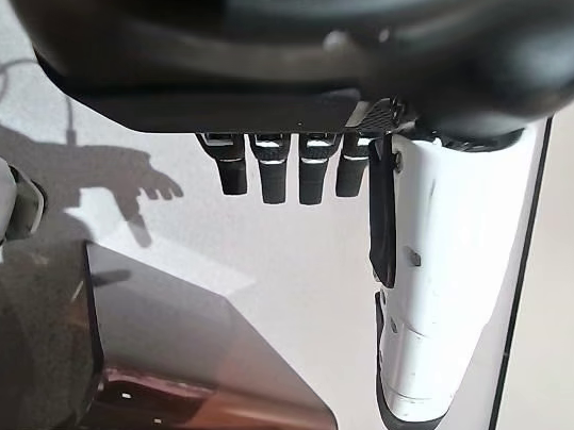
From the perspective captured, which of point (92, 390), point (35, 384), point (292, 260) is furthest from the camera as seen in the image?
point (292, 260)

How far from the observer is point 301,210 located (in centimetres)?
79.7

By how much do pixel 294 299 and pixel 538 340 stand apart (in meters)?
0.920

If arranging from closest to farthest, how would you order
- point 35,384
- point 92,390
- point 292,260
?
1. point 92,390
2. point 35,384
3. point 292,260

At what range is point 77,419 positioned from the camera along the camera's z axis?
0.229m

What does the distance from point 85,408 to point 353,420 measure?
0.838 meters

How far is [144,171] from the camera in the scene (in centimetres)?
60.8

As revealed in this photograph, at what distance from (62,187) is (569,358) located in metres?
1.413

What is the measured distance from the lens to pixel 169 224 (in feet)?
2.067

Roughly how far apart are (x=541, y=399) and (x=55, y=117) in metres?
1.482

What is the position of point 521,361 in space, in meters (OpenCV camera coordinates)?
(0.804, 0.503, 1.137)

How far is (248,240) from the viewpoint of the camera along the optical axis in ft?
2.361

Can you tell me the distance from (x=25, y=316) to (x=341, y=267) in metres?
0.629

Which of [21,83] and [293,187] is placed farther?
[293,187]

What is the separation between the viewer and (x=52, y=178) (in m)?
0.533

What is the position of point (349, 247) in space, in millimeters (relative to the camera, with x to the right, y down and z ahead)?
(161, 84, 876)

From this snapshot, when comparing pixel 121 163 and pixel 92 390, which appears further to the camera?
pixel 121 163

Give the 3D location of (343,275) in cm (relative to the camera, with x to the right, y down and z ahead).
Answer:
(14.3, 15.4, 86.5)

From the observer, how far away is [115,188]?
1.909 ft

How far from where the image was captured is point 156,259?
0.616m

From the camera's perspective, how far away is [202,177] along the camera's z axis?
668mm

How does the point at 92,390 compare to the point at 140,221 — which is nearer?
the point at 92,390

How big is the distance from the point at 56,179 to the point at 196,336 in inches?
13.66
